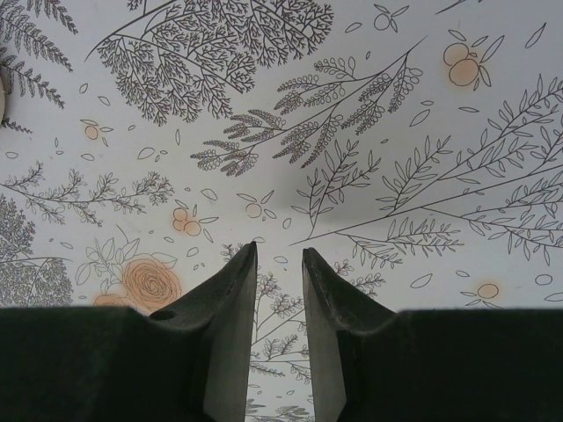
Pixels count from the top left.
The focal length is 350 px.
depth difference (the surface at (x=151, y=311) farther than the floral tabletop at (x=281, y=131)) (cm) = 5.8
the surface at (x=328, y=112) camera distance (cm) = 14.8
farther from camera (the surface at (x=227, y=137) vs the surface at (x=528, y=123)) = surface at (x=227, y=137)
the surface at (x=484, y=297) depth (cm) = 16.0
